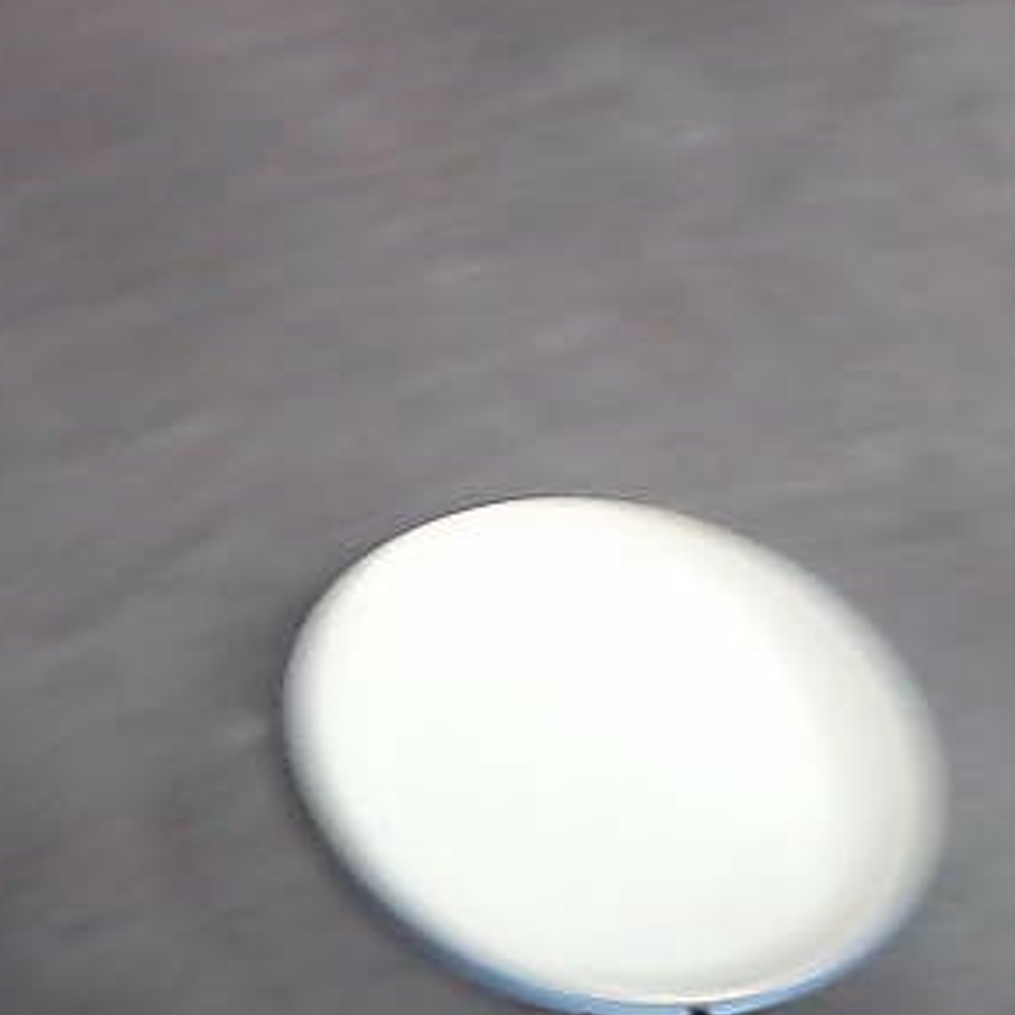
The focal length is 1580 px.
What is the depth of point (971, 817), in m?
0.548
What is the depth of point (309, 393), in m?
0.618
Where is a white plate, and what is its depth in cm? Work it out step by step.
Location: (600, 740)
Edges: (285, 717), (941, 799)
Apparent size = √((941 - 285)² + (799 - 717)²) = 661 px
Real size ≈ 22.4 cm
Distance from the camera = focal length × real size / apparent size = 1580 × 22.4 / 661 = 53.5 cm
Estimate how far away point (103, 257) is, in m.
0.642
